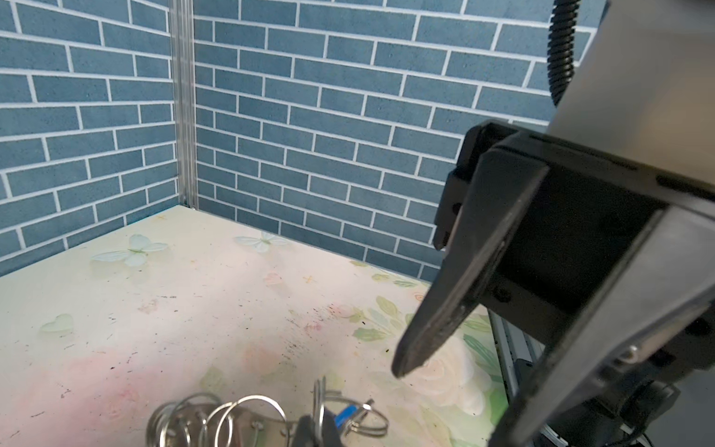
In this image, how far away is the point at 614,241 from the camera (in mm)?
100

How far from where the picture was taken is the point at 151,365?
0.326 m

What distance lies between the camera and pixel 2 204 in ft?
1.279

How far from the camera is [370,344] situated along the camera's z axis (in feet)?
1.461

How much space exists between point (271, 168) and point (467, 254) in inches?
25.76

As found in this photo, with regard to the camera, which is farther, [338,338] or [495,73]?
[495,73]

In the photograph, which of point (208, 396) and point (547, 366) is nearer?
point (547, 366)

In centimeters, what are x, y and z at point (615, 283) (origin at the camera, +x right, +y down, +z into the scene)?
(6.2, 1.4, 8.6)

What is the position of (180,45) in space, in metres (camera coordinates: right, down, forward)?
(-0.377, -0.349, 0.642)

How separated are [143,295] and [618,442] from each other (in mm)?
591

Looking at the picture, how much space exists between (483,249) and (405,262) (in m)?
0.604

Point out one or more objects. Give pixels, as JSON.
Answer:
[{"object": "blue tag", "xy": [345, 413]}]

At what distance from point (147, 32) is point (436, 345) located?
2.437 ft

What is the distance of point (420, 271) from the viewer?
2.292ft

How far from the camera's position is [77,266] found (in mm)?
440

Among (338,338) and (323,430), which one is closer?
(323,430)

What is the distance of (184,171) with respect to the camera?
725 mm

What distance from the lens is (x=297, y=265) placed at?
589 mm
